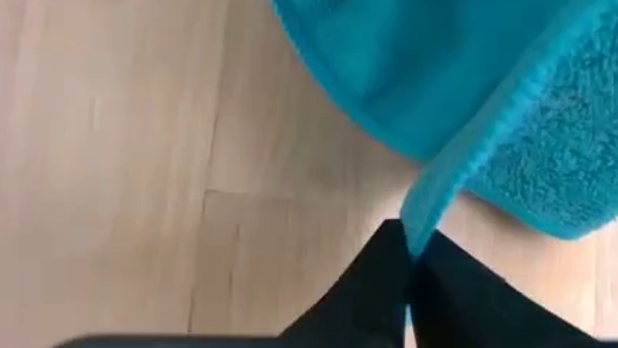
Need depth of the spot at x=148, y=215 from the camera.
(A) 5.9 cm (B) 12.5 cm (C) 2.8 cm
B
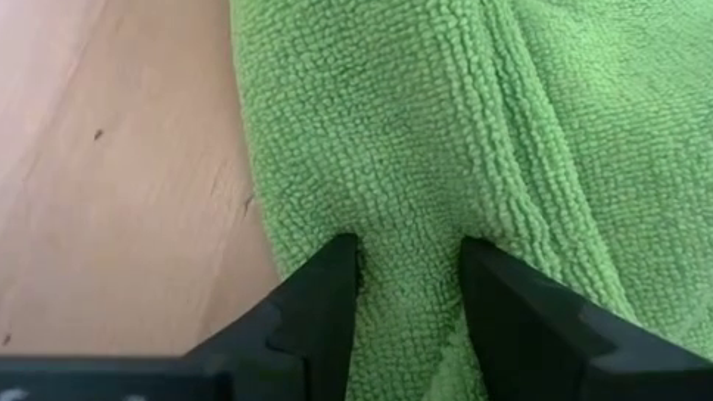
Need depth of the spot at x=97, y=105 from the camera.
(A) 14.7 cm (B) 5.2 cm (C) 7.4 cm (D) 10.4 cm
D
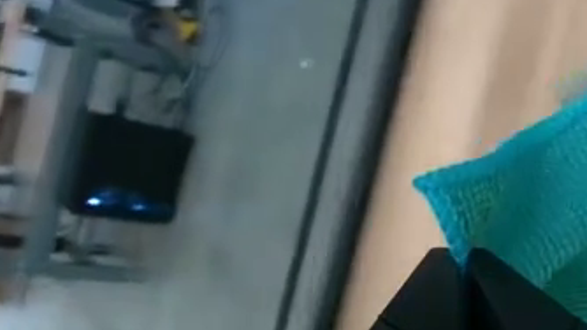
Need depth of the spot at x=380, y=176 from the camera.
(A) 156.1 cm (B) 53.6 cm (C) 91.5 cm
B
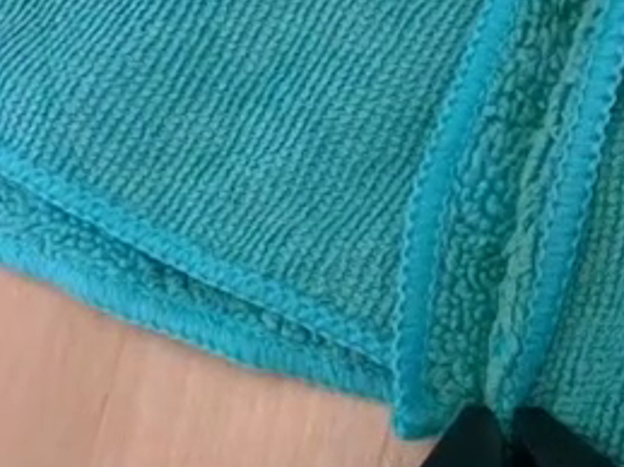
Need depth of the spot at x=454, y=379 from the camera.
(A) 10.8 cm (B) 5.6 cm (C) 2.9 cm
A
